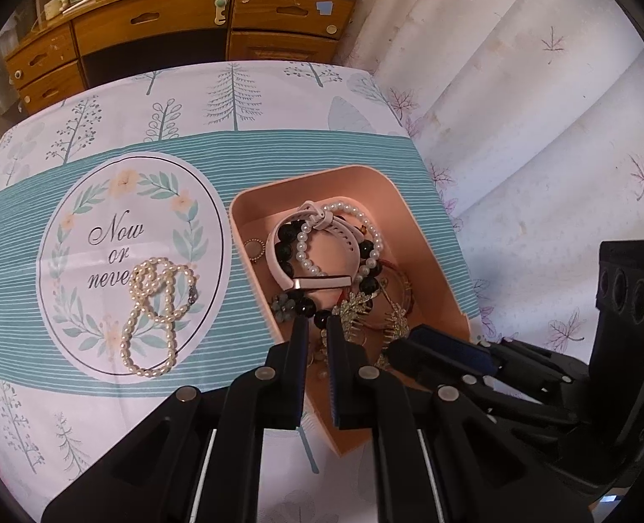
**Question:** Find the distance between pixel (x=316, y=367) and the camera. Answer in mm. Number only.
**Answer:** 178

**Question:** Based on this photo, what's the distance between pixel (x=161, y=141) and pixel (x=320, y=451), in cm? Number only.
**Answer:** 31.1

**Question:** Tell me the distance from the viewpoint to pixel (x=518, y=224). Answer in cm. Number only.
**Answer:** 26.5

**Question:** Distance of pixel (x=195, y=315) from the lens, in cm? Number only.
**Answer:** 16.8

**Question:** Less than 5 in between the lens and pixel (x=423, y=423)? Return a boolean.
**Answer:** True

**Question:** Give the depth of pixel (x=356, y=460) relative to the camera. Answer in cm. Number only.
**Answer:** 16.3

